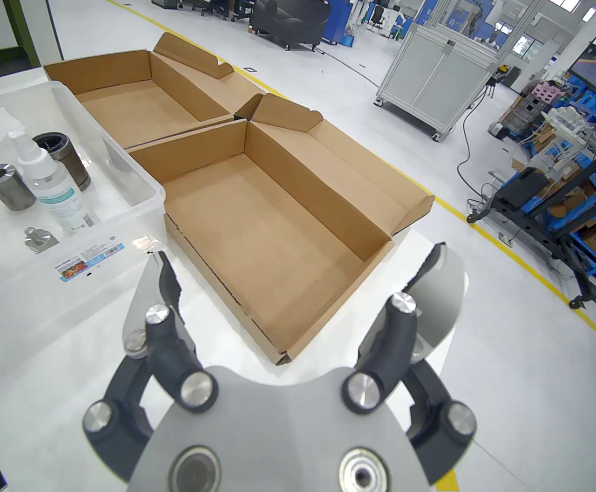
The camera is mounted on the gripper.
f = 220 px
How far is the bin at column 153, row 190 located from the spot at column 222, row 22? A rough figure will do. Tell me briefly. That's roughly 4.6 meters.
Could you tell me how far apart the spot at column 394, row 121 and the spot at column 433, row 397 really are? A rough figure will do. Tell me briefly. Roughly 3.1 meters.
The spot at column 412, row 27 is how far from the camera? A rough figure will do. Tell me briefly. It's about 2.2 meters away.
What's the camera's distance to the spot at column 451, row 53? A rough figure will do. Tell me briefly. It's 2.1 meters away.
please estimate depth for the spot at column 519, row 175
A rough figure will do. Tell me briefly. 1.6 meters from the camera.
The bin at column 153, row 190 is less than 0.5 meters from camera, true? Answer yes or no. yes
